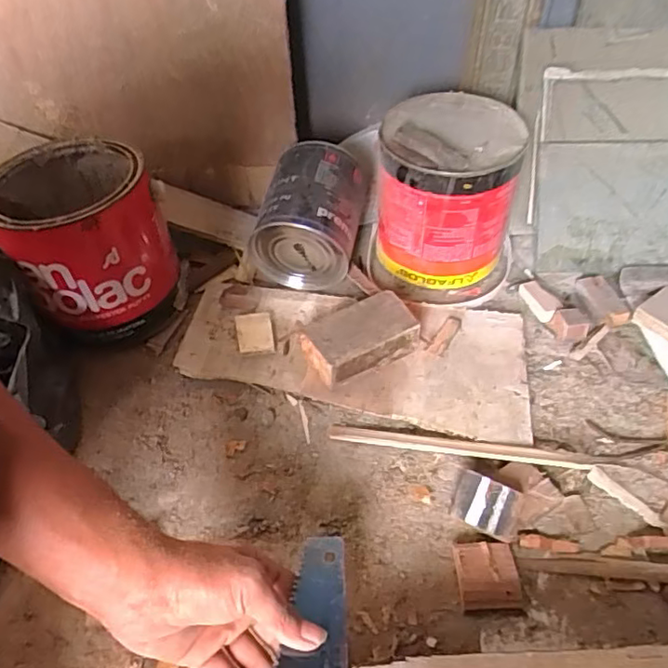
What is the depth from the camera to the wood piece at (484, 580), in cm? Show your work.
Edges: (456, 576), (519, 576)
Actual span across the view ≈ 4.8 cm
Span in the image = 519 - 456 = 63 px
Focal length ≈ 590 px
Distance = focal length * actual span / span in the image = 590 * 4.8 / 63 = 45.0 cm
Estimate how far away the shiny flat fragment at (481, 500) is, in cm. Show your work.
Edges: (453, 492), (518, 521)
Actual span across the view ≈ 5.8 cm
Span in the image = sqrt((518 - 453)^2 + (521 - 492)^2) = 71 px
Distance = focal length * actual span / span in the image = 590 * 5.8 / 71 = 48.2 cm
